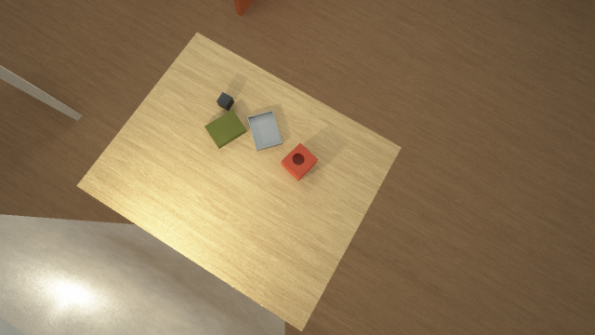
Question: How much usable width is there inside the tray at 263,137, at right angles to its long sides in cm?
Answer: 7.7

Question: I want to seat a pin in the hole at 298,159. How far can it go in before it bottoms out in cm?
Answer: 2.7

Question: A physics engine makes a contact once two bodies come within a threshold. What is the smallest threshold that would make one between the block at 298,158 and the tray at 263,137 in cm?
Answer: 4.3

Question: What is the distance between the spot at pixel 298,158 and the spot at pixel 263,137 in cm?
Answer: 13.0

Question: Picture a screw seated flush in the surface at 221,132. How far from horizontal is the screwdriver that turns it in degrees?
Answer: 90

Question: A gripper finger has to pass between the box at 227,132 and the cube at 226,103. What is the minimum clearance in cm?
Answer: 1.2

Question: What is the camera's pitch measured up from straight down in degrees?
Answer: 13

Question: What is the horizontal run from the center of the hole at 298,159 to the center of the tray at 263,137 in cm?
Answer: 14.2

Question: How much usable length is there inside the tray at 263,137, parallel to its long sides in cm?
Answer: 10.5

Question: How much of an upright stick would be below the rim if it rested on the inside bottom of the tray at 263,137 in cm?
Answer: 1.3

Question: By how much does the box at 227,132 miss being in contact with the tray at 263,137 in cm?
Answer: 1.3

